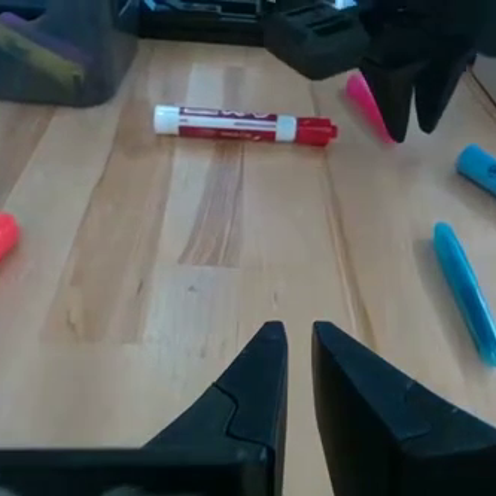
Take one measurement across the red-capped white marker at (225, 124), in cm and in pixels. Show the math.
Actual span ≈ 12.2 cm
Edge pixels: (153, 119), (337, 133)
Span in the image = sqrt((337 - 153)^2 + (133 - 119)^2) = 185 px
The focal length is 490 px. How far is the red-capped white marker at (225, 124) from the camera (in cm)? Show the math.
Distance = focal length * actual span / span in the image = 490 * 12.2 / 185 = 32.3 cm
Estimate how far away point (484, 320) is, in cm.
22.3
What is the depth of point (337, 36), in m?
0.250
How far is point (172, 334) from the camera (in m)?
0.215
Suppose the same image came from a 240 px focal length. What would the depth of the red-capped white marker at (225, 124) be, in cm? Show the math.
Distance = focal length * actual span / span in the image = 240 * 12.2 / 185 = 15.8 cm
